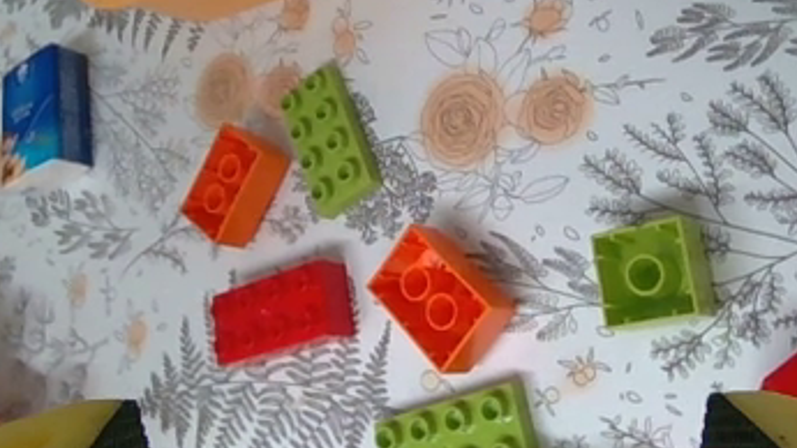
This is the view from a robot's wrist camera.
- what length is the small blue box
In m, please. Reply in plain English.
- Judging from the image, the small blue box is about 0.080 meters long.
